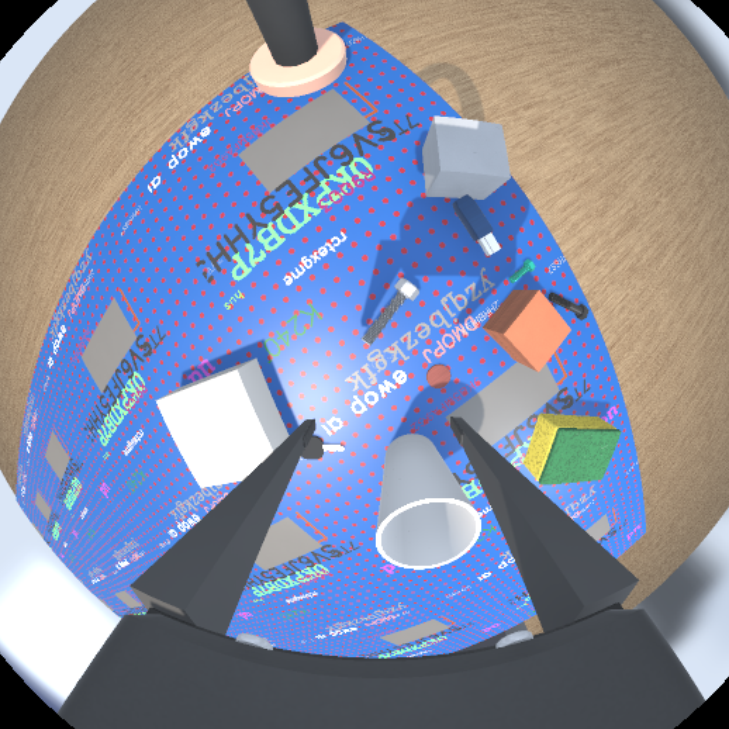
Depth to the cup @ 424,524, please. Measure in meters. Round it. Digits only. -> 0.20
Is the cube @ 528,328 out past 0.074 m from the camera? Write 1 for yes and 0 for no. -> 1
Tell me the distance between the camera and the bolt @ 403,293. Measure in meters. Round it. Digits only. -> 0.21
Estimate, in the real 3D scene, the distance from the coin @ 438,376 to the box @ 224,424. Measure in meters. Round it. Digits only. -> 0.17
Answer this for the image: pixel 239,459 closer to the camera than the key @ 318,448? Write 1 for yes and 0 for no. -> 1
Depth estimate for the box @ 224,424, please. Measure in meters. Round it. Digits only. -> 0.21
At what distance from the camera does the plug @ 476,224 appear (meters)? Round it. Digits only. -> 0.20
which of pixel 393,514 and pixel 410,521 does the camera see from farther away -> pixel 410,521
